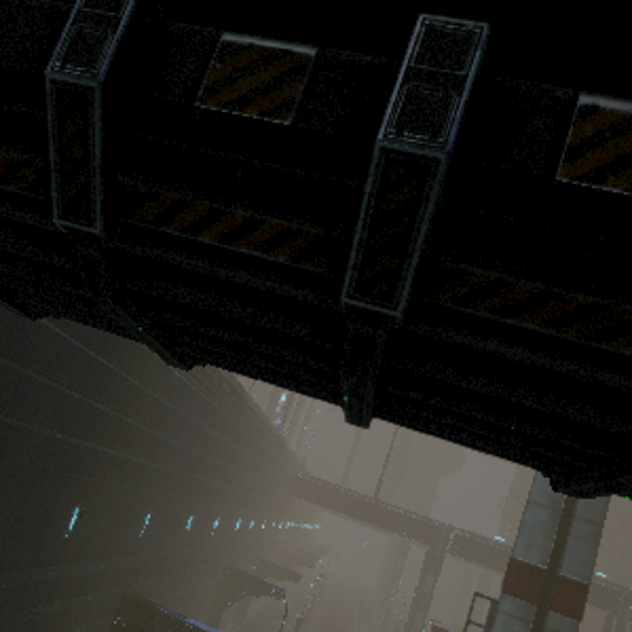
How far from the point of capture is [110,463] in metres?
16.6

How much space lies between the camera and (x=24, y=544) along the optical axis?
13505 millimetres

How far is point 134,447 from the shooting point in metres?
17.9

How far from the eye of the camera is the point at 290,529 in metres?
73.0

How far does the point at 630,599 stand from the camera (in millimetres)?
52742

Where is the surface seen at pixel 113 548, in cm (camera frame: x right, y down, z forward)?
(-606, 698, 1909)

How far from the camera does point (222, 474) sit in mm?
30163

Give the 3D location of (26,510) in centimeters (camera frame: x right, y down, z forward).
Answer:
(-607, 411, 1320)

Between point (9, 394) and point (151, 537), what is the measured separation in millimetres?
13222

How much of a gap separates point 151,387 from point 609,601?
46.4m

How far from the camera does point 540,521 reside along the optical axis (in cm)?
2166

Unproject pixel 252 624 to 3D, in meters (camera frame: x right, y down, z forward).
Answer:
(-4.93, 23.47, 49.86)

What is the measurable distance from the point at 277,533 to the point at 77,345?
52.7 m

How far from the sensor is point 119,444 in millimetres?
16775

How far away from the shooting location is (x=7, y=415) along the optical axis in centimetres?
1155
